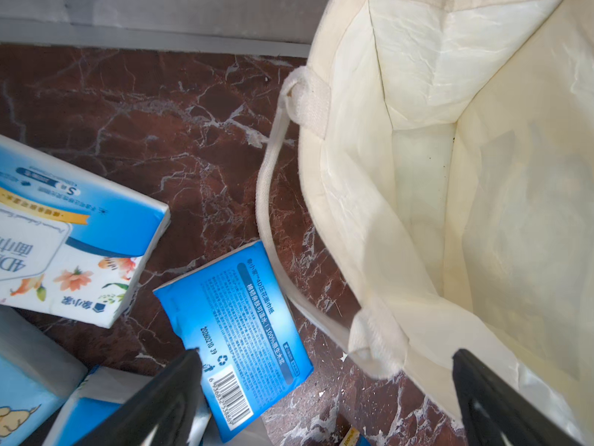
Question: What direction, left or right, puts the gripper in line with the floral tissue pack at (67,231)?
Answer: Left

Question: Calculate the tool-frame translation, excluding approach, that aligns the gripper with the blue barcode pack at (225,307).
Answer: Left by 8.7 centimeters, then down by 6.6 centimeters

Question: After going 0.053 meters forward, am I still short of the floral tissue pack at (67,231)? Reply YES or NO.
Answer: YES

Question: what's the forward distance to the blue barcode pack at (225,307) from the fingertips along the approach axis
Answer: 9.4 centimeters

